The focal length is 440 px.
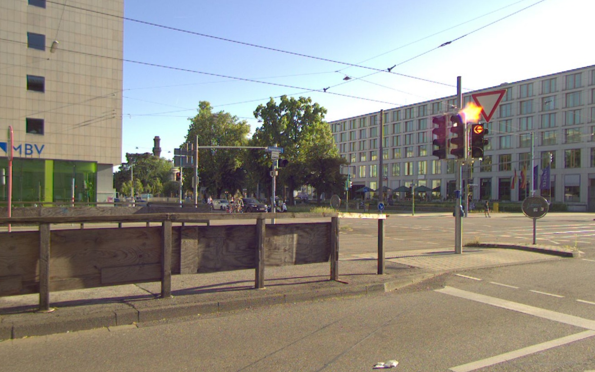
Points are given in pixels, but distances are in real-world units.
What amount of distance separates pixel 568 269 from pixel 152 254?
28.0ft

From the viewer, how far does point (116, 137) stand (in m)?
37.7

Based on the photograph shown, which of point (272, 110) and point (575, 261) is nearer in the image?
point (575, 261)

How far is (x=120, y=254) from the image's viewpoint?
528 cm

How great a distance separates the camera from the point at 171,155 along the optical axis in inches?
1335

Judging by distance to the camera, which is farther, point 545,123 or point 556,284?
point 545,123

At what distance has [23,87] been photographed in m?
33.6

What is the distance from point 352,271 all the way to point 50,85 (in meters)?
35.4

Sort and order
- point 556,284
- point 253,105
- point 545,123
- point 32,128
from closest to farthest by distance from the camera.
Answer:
1. point 556,284
2. point 32,128
3. point 253,105
4. point 545,123

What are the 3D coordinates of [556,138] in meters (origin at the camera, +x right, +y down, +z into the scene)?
(44.26, -7.86, 80.96)

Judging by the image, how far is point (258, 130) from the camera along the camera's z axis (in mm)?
67183

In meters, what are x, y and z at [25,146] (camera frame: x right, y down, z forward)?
(-21.69, -3.02, 33.56)

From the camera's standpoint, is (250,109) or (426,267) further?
(250,109)

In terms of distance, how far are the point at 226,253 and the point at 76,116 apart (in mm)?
35085

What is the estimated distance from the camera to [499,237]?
16.5 meters

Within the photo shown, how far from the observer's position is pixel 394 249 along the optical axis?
1181 cm

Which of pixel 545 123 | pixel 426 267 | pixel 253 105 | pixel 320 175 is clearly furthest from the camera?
pixel 545 123

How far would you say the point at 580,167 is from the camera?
77954mm

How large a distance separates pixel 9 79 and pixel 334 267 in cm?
3519

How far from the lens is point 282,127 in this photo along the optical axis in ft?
217

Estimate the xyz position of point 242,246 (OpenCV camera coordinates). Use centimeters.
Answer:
(-80, 84, 635)

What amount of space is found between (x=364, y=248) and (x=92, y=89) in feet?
106

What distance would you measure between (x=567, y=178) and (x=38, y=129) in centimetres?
8011
